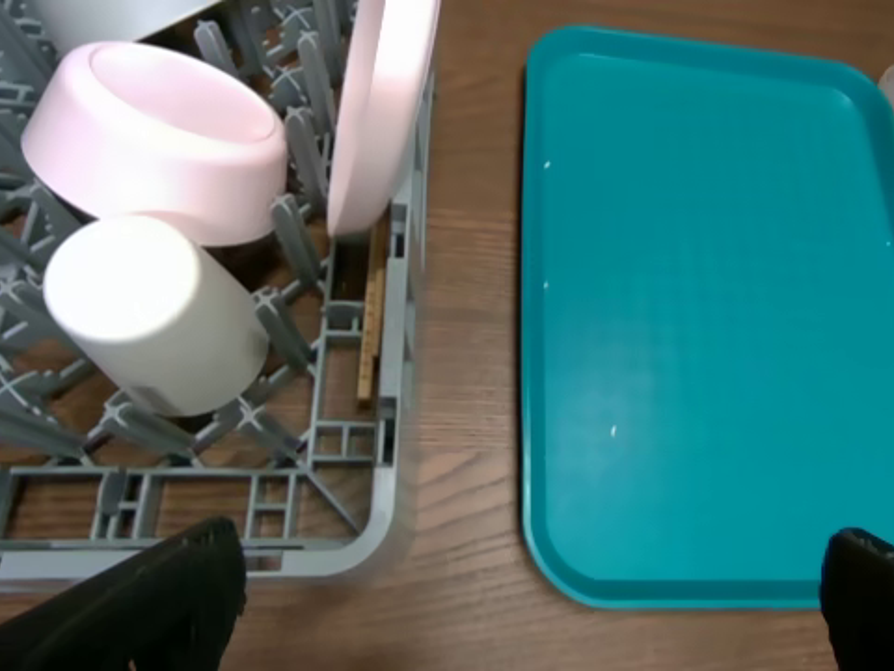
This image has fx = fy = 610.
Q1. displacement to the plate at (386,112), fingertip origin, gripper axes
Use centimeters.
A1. left 5.9, up 4.7, forward 18.5

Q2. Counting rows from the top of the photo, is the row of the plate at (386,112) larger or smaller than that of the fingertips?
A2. smaller

